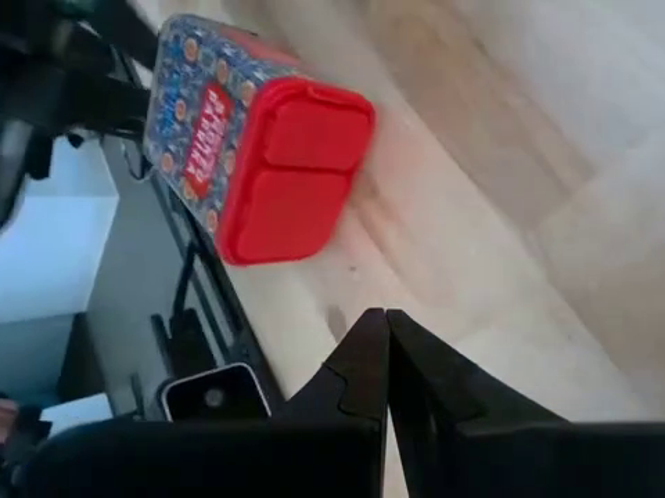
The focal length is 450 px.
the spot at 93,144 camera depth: 272.1 cm
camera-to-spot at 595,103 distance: 10.8 cm
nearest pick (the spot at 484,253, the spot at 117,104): the spot at 484,253
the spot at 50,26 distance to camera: 16.8 cm
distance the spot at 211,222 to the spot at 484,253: 9.3 cm
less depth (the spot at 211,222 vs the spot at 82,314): the spot at 211,222
